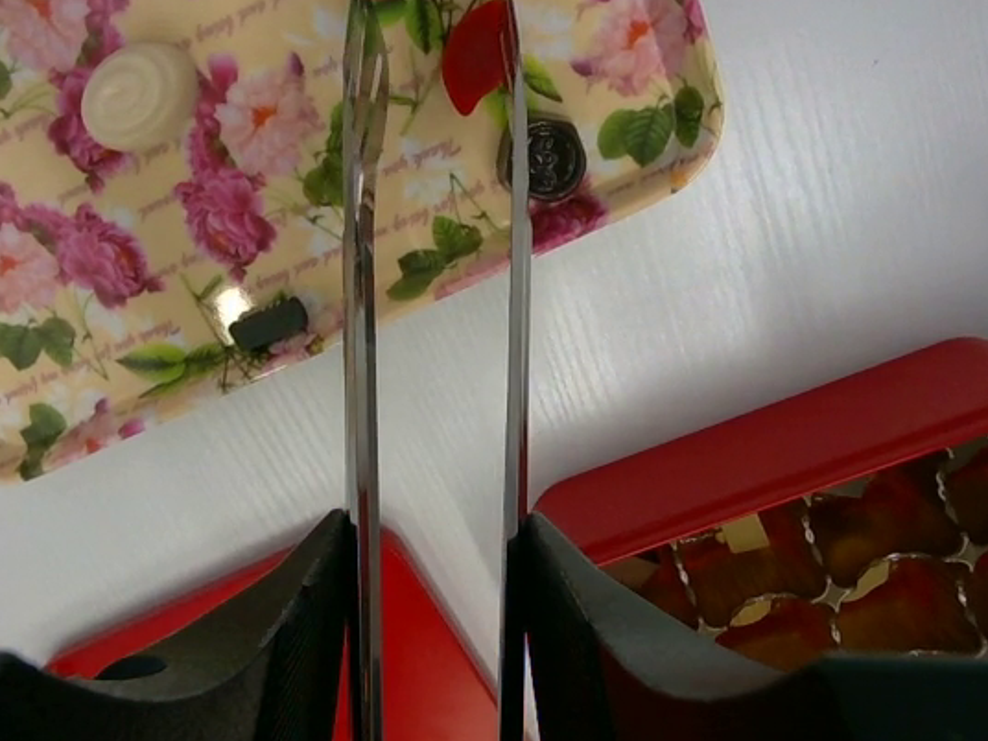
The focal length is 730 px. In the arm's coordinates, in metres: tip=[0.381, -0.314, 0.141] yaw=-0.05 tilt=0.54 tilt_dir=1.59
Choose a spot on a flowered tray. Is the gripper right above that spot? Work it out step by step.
Flowered tray: at (58, 281)
Spot straight below the gripper: (451, 380)
Offset right in the image ≈ -0.139 m
Offset up in the image ≈ 0.035 m
Image right, in the arm's axes = (cos(yaw), sin(yaw)) = (cos(-0.05), sin(-0.05)) = (0.999, -0.050)
Image up, in the arm's axes = (-sin(yaw), cos(yaw)) = (0.050, 0.999)
Move = offset right × image right + offset up × image up = -0.139 × (0.999, -0.050) + 0.035 × (0.050, 0.999) = (-0.137, 0.042) m
Goal = tip + move = (0.381, -0.314) + (-0.137, 0.042) = (0.244, -0.272) m
Distance to move = √((-0.137)² + 0.042²) = 0.143 m
Lined up (within 0.02 m)? 0.143 ≥ 0.02, so no
